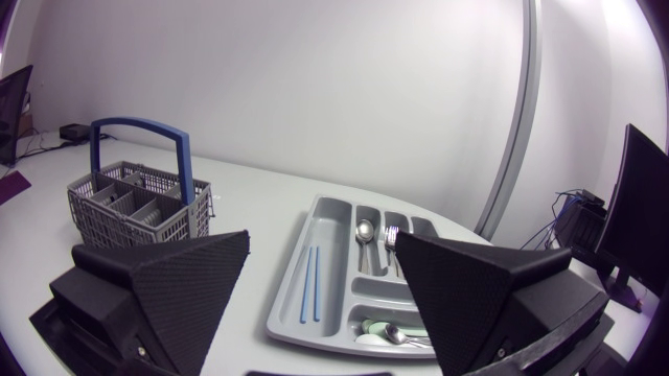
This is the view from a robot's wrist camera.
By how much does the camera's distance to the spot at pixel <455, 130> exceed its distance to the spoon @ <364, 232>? 26.5 centimeters
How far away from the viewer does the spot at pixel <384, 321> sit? 27.2 centimeters
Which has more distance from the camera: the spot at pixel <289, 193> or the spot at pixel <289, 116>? the spot at pixel <289, 116>
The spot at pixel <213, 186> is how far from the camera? 59.1 centimeters
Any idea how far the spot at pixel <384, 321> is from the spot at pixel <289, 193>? 44.7 centimeters
